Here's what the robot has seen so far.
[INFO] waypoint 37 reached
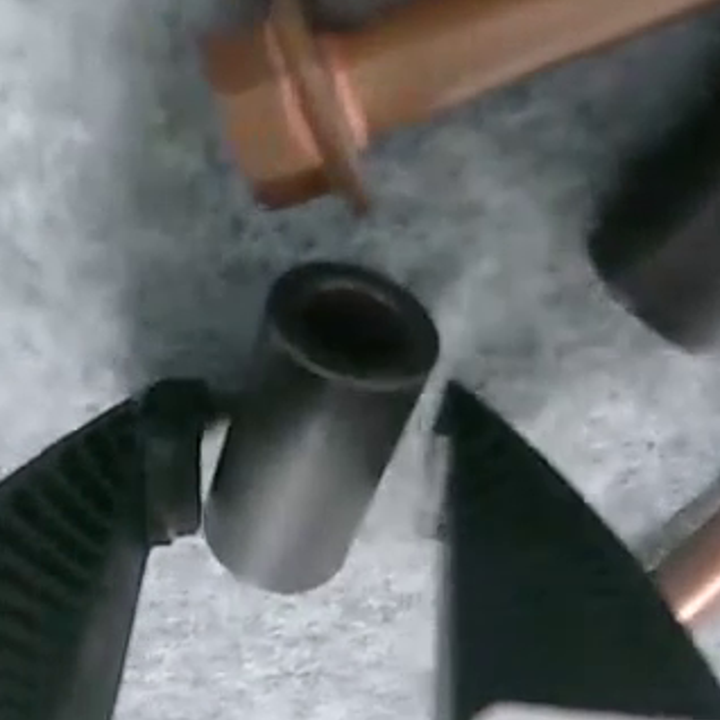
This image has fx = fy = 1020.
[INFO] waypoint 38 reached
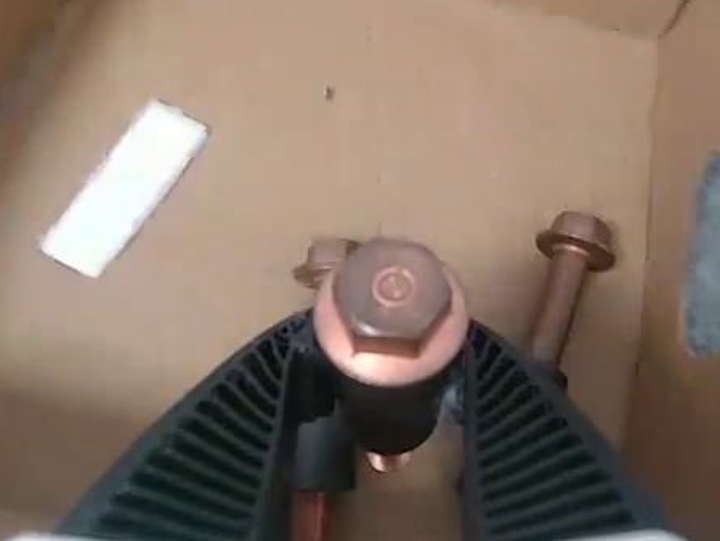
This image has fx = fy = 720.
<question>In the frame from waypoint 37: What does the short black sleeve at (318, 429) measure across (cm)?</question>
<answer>I'd put it at 1.7 cm.</answer>
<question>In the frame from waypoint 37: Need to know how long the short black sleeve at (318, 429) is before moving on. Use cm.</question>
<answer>I'd put the short black sleeve at (318, 429) at 3.8 cm.</answer>
